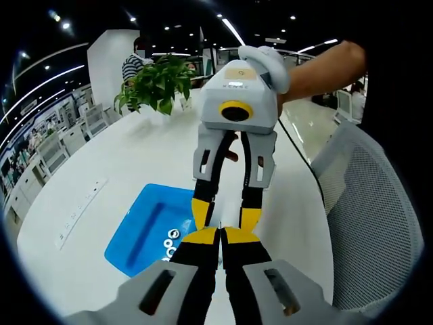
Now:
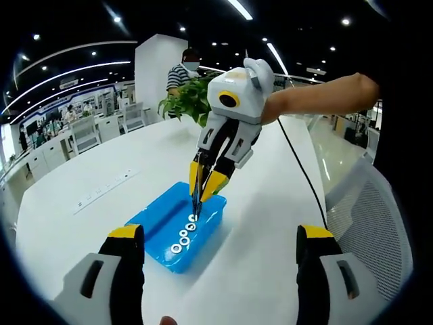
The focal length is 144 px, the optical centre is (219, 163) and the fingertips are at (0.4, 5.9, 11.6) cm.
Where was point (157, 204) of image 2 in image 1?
[131, 217]
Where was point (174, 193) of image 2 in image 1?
[147, 198]
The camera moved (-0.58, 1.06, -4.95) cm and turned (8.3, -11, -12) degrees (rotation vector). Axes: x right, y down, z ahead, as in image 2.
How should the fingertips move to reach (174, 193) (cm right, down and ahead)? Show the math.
Match in image 1: (147, 198)
Lens distortion: noticeable, but triangulation still works here
With the camera's turn undone = (147, 198) rotated by (-8.3, 11, 12) degrees = (169, 205)
Parallax in y = 205 - 193 = 12 px
Pixels from centre = 205 - 163 = 42 px
Depth = (focal length * move down - pixels from centre * move ahead) / parallax = (144 * 1.06 - 42 * (-4.95)) / 12 = (152.64 - (-207.9)) / 12 = 360.54 / 12 = 30.0 cm
Right of the camera ~ -9.9 cm
Down from the camera ~ 6.7 cm
From the fingertips = (right, down, depth) - fingertips = (-9.9, 6.7, 30.0) - (0.4, 5.9, 11.6) = (-10.3, 0.8, 18.4) cm
Between the fingers? no
